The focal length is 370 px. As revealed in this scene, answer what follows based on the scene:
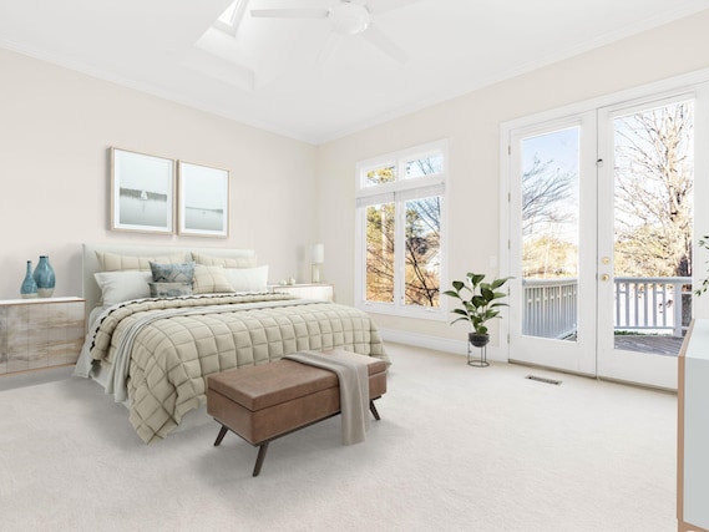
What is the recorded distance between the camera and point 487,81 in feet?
13.2

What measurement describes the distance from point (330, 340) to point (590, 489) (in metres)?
1.87

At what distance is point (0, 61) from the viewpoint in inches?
134

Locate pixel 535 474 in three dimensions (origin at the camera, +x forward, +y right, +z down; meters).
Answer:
(1.83, 0.88, 1.02)

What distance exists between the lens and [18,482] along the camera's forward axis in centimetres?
174

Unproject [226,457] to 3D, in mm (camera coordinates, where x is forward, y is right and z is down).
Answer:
(1980, -680, 1015)

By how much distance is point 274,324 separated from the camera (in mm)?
2727

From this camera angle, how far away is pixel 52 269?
360cm

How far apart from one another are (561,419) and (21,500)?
2.94 metres

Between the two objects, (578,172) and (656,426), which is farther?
(578,172)

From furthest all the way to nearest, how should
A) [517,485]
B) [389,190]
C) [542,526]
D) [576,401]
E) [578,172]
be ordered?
[389,190], [578,172], [576,401], [517,485], [542,526]

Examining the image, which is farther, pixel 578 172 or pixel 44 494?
pixel 578 172

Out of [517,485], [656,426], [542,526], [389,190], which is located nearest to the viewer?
[542,526]

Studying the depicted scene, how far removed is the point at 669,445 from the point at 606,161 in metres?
2.34

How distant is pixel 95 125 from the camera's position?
392 centimetres

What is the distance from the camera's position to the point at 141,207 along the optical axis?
13.9 ft

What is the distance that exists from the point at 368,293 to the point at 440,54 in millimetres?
3115

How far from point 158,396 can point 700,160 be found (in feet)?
13.7

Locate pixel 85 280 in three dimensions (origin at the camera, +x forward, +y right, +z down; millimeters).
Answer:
(3705, -2665, 148)

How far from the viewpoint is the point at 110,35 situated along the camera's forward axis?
3.32 metres

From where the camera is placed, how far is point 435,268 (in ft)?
15.3

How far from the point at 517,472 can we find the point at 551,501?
222mm

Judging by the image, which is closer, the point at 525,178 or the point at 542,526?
the point at 542,526
